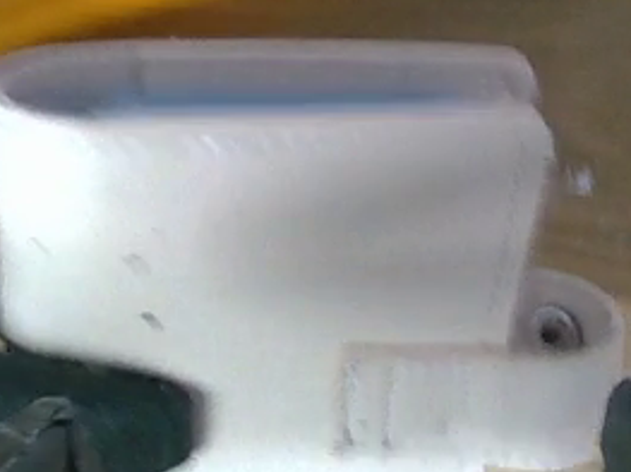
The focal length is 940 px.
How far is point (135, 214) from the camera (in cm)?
12.1
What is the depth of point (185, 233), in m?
0.123
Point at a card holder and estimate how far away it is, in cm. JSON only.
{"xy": [286, 228], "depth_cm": 12.2}
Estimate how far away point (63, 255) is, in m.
0.125
